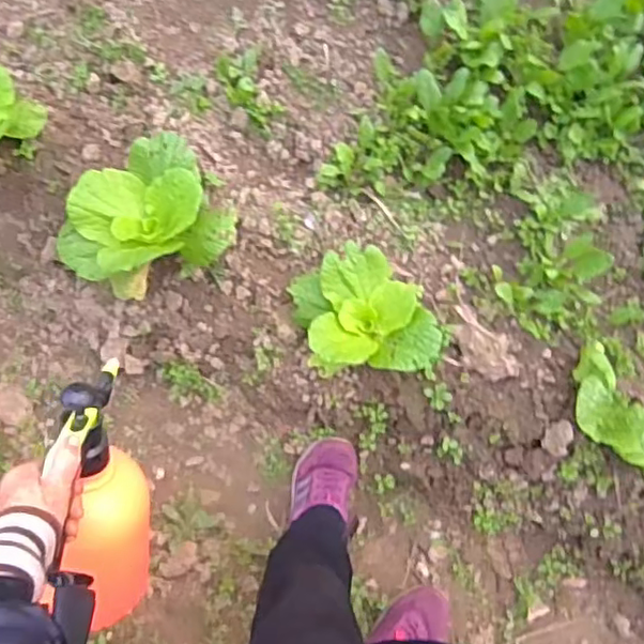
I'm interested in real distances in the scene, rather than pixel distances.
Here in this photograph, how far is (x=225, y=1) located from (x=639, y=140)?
66.3 centimetres

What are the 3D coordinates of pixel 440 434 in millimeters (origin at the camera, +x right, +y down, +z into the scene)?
(180, 172, 982)

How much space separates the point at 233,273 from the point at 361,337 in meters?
0.209

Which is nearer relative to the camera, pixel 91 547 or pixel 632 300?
pixel 91 547

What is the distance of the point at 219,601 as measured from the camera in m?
0.989

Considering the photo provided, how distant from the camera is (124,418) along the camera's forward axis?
103.9 cm

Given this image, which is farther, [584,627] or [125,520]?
[584,627]

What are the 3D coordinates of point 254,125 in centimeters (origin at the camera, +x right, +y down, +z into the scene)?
(-10.3, -29.8, 98.7)

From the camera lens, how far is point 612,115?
937 millimetres

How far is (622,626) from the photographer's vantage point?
3.452 ft

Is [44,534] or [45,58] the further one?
[45,58]

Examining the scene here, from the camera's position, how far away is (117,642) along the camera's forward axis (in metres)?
0.943

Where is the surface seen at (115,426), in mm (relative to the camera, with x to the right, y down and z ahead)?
(-331, 167, 1035)

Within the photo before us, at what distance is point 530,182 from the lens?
0.975 metres

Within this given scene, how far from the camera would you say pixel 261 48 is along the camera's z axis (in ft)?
3.219

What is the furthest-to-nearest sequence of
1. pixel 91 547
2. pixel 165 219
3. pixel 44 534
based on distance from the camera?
pixel 165 219 → pixel 91 547 → pixel 44 534

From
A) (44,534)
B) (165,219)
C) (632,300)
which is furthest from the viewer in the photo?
(632,300)

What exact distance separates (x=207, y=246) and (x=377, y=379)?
317mm

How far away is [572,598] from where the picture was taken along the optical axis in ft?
3.479

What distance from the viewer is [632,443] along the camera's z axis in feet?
2.880

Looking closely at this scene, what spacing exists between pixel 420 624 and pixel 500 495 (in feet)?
0.751

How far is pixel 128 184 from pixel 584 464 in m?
0.763

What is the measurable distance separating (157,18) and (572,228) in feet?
2.300
